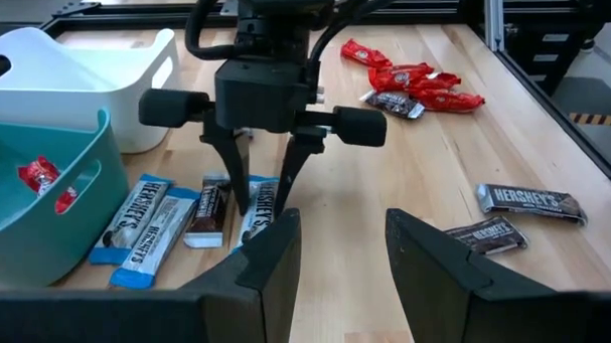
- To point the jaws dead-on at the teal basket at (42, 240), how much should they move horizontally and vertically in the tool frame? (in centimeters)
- 18.8 centimeters to the left / 6.3 centimeters down
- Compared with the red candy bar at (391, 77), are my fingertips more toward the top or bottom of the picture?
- bottom
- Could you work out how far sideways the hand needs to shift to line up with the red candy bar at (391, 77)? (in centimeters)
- 8.6 centimeters to the right
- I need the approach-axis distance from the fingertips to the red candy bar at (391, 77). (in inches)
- roughly 13.2 inches
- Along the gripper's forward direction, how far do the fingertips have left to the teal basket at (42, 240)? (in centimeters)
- roughly 8.4 centimeters
